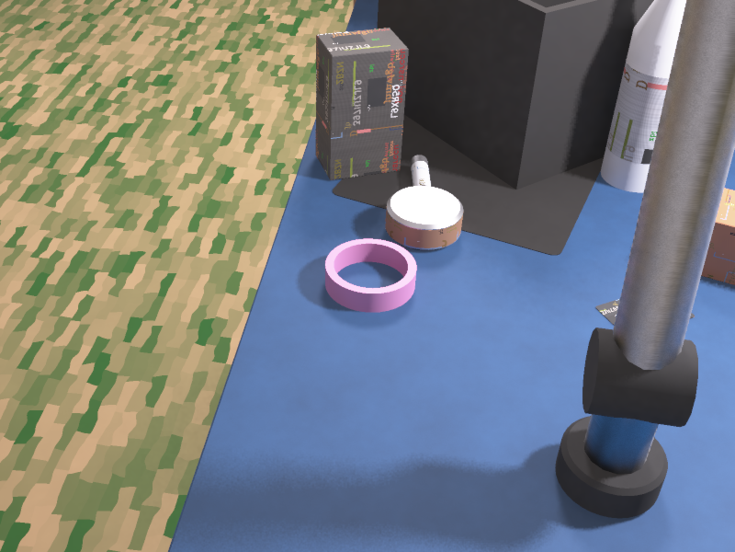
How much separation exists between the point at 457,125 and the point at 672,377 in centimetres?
57.9

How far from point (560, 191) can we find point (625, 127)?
0.105m

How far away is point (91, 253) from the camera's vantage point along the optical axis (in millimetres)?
2009

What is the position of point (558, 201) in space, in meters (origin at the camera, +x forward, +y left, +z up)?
(1.058, -0.228, 0.089)

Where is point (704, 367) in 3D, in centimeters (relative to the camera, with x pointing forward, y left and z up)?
(83.6, -31.8, -8.6)

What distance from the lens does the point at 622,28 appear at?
3.375 feet

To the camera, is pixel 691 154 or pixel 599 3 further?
pixel 599 3

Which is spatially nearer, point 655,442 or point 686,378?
point 686,378

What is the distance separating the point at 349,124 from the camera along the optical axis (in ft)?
3.396

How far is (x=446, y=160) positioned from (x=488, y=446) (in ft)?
1.559

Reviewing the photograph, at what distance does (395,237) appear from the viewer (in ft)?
3.177

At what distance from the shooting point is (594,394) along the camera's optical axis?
0.630 meters

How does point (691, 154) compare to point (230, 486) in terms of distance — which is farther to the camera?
point (230, 486)

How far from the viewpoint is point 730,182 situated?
1110 millimetres

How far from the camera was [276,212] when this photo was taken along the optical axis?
2.170 m

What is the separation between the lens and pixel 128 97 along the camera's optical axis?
262.4 cm

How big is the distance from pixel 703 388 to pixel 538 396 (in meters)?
0.155
